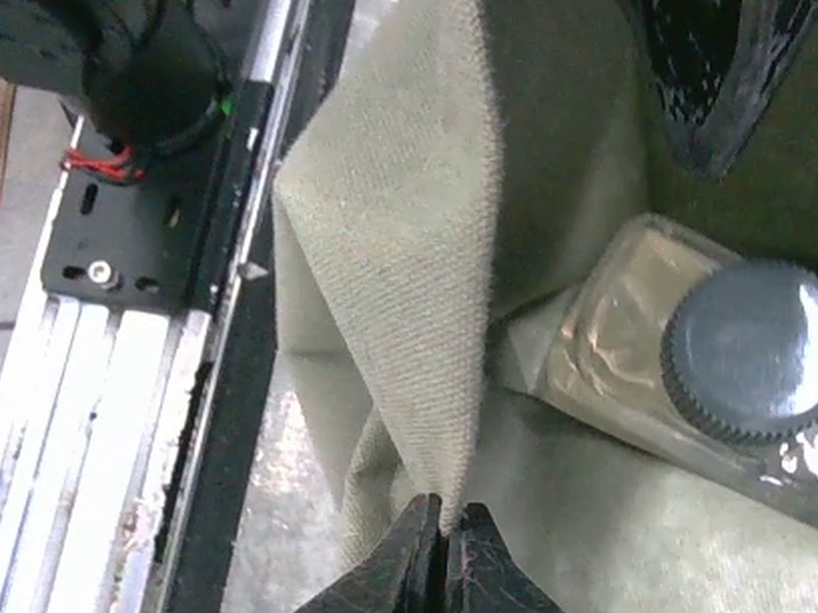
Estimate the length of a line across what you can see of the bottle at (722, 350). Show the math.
Physical size ≈ 4.5 cm
Opposite edges: (672, 462), (764, 260)
Size in the image = √((764 − 672)² + (462 − 260)²) = 222 px
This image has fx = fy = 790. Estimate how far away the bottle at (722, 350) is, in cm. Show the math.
Depth = focal length × physical size ÷ size in the image = 790 × 4.5 ÷ 222 = 16.0 cm
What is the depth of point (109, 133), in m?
0.34
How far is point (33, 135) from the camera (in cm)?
130.4
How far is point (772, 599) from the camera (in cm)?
15.0
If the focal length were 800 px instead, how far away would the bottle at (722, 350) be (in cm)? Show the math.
Depth = focal length × physical size ÷ size in the image = 800 × 4.5 ÷ 222 = 16.2 cm
